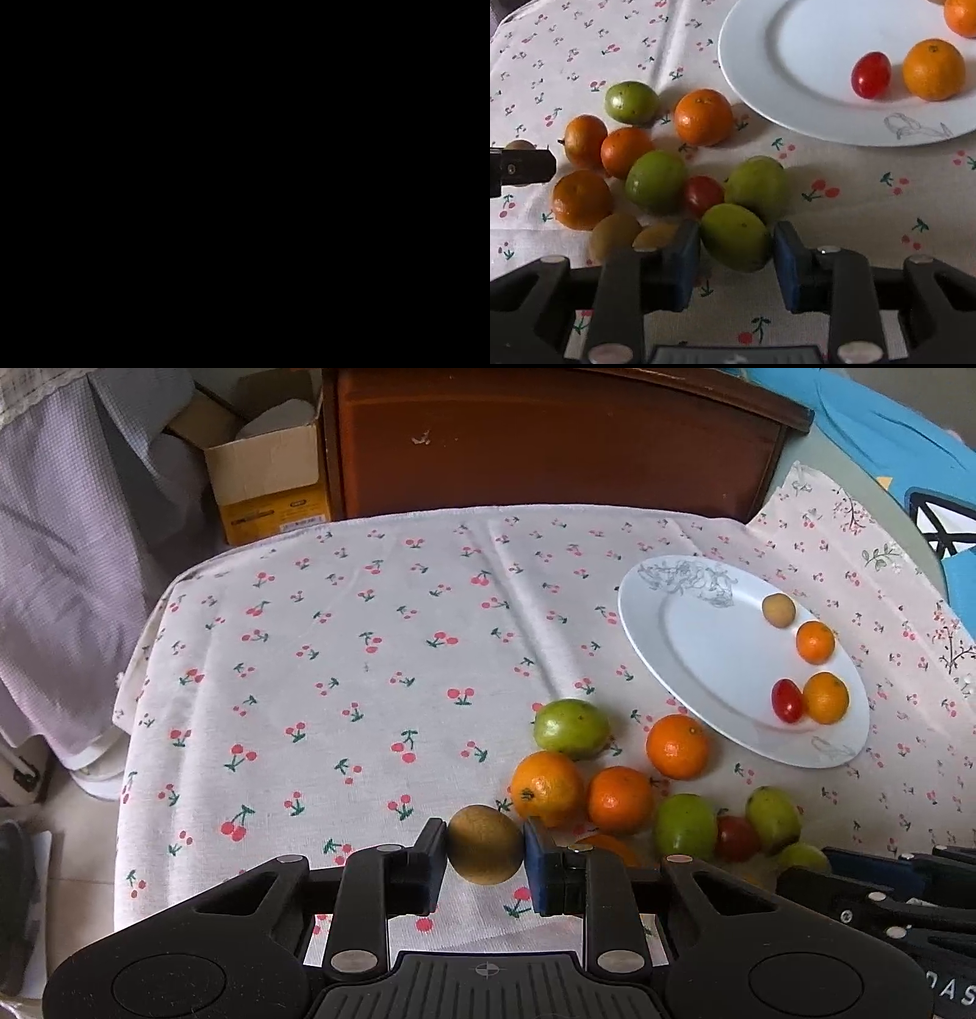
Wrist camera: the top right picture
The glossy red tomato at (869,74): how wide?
Maybe 2.1cm.
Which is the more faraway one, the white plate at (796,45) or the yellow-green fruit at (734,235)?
The white plate lies farther out.
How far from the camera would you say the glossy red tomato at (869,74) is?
It's roughly 21.2cm from the lens.
